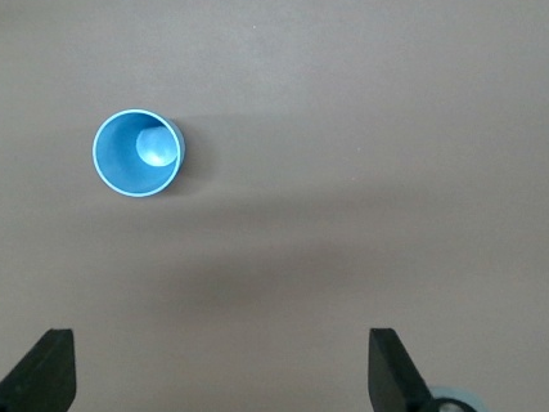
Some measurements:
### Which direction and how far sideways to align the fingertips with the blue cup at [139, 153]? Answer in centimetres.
Left 11.7 centimetres.

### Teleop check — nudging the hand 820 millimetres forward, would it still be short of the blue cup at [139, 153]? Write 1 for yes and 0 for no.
0

